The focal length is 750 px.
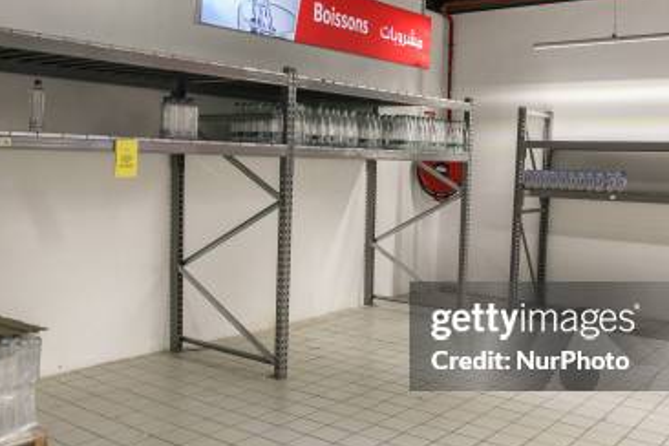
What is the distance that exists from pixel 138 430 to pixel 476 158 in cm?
521

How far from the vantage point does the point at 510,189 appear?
304 inches

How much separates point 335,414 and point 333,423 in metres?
0.14

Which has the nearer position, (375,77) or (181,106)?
(181,106)

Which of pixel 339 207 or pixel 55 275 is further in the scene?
pixel 339 207

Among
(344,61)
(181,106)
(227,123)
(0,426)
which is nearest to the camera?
(0,426)

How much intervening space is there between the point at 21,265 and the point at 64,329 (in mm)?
523

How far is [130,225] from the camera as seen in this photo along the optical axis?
4961mm

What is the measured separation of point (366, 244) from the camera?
712 centimetres

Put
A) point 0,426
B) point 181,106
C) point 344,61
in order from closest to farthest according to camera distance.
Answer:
point 0,426
point 181,106
point 344,61

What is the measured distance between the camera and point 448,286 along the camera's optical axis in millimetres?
8038

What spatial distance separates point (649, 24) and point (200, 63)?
465cm

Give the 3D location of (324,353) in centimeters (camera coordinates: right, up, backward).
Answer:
(-7, -94, -542)

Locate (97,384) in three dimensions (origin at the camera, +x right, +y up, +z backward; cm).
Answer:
(-141, -96, -443)

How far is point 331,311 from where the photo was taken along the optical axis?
681 cm

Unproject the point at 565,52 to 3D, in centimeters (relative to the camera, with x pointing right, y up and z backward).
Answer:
(223, 165, -730)

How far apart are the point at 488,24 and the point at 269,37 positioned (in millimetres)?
3267

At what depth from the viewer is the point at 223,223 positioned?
5.61 m

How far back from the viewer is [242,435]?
3747 millimetres

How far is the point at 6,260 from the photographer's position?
4254 mm

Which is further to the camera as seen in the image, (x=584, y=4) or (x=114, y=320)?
(x=584, y=4)

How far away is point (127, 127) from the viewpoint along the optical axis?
4853 millimetres

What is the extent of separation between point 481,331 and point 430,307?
0.82 metres
